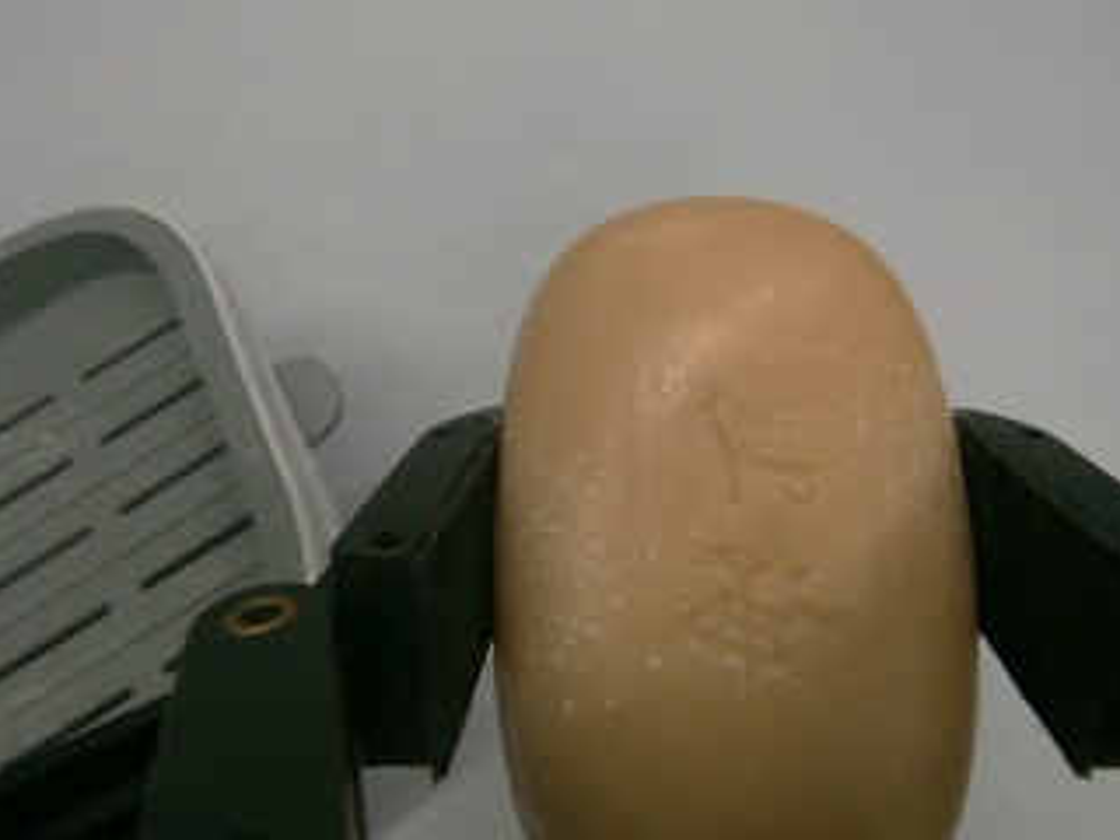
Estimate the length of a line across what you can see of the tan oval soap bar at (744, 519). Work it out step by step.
Actual size ≈ 5.3 cm
Endpoints: (498, 519), (964, 519)
Size in pixels = 964 − 498 = 466 px
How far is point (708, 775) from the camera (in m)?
0.071
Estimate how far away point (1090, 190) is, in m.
0.240
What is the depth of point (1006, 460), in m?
0.084
